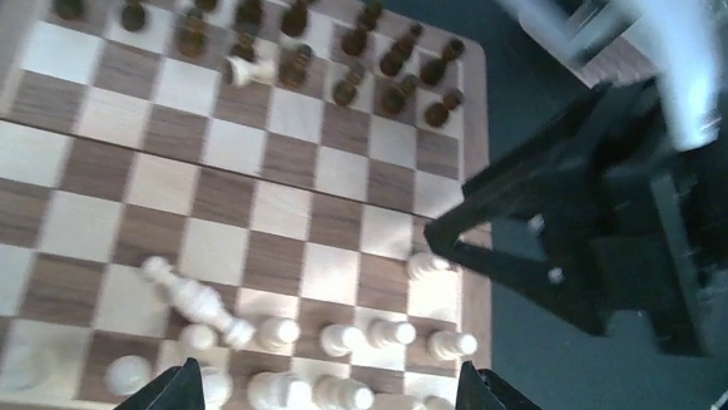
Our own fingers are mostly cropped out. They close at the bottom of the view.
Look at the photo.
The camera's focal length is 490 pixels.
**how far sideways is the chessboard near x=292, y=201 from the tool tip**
Left 2.3 cm

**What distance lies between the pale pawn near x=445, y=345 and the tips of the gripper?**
17.3 cm

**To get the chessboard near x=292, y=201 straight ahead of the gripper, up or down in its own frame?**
Down

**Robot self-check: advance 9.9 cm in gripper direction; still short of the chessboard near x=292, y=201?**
Yes

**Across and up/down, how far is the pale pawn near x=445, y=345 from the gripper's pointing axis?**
Right 5.8 cm, then down 9.6 cm

